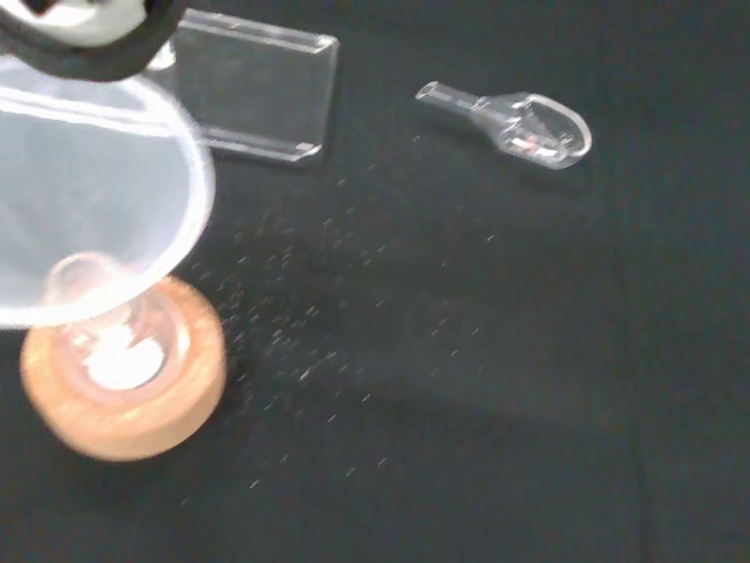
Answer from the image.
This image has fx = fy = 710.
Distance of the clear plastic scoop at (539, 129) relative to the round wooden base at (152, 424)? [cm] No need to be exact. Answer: 28
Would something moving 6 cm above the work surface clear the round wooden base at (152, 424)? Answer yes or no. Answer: yes
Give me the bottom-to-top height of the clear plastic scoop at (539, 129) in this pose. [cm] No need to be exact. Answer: 2
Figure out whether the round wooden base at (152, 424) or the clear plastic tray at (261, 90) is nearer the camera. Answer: round wooden base
